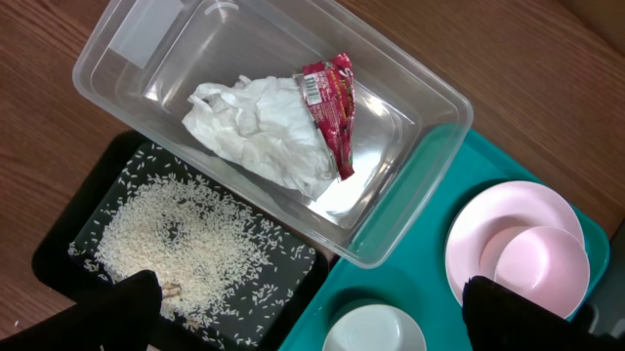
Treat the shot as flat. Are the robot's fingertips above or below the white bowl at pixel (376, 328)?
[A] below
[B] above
B
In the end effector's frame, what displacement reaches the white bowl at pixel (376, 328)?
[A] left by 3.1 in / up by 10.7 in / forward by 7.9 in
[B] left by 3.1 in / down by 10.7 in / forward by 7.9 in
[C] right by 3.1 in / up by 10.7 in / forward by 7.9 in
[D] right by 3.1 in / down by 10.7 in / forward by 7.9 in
D
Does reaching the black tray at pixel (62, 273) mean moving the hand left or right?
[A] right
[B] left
B
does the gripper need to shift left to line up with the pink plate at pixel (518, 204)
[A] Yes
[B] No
B
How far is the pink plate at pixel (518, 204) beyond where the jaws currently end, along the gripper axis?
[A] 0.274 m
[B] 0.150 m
A
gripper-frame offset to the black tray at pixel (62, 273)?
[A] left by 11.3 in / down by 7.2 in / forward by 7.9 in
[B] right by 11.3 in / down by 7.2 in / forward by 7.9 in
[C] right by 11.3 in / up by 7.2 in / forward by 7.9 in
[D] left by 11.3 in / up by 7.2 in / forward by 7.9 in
A
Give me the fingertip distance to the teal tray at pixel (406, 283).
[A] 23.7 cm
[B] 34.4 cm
B
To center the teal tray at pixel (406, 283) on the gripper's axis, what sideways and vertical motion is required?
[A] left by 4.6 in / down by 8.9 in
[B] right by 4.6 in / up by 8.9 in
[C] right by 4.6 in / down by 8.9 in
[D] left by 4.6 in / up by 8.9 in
C
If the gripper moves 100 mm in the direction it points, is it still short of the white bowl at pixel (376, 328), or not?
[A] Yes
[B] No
A
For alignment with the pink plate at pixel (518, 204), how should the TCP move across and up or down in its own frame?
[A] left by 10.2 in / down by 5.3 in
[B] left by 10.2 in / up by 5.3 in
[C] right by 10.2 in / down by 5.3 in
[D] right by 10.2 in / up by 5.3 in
C
